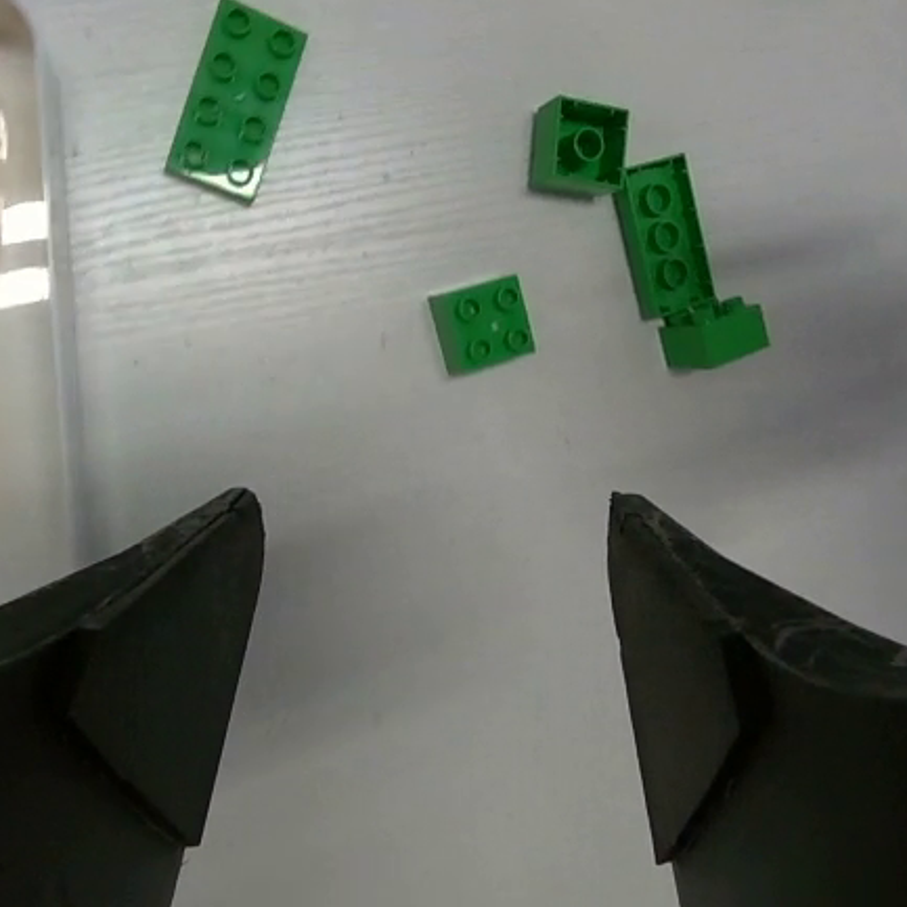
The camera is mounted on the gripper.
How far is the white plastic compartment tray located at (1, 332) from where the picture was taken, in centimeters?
27.2 centimeters.
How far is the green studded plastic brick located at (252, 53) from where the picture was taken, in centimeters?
28.5 centimeters.
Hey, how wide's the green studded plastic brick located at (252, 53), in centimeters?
3.2 centimeters.
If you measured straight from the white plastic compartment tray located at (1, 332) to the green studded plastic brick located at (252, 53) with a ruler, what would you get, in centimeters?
12.8 centimeters.
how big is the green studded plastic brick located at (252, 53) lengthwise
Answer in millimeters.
63 millimeters.
